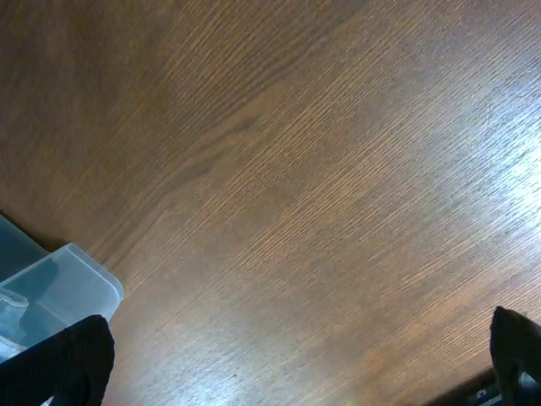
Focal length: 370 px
What's farther from the viewpoint: the spot at pixel x=177, y=361 or the spot at pixel x=459, y=123? the spot at pixel x=177, y=361
how far away is the spot at pixel x=364, y=365 from the camera in this shot
Report lengths in cm. 35cm
How far is the spot at pixel x=188, y=118 to the spot at pixel x=459, y=123 in cm? 20cm
Is the spot at pixel x=214, y=368 or the spot at pixel x=188, y=118 the nearer one? the spot at pixel x=188, y=118
Would you say the spot at pixel x=380, y=17 sits under 30cm away from the camera? Yes or no? yes
